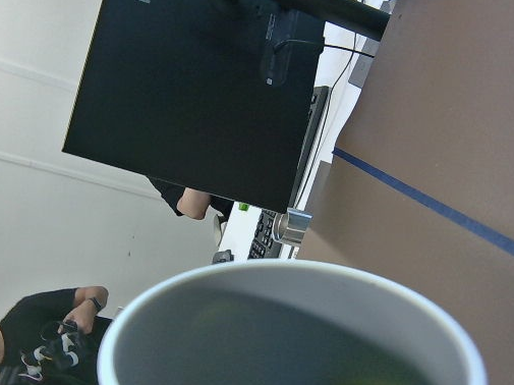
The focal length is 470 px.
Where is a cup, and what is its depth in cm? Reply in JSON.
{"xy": [217, 360], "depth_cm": 14.9}
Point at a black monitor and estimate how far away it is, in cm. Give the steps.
Position in the image: (194, 95)
Opposite edges: (90, 43), (309, 101)
Span in the image = √((309 − 90)² + (101 − 43)²) = 227 px
Real span ≈ 31.3 cm
Depth = focal length × real span ÷ span in the image = 470 × 31.3 ÷ 227 = 64.8 cm
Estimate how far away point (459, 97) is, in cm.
44.4
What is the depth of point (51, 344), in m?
1.53
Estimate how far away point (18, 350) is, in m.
1.81
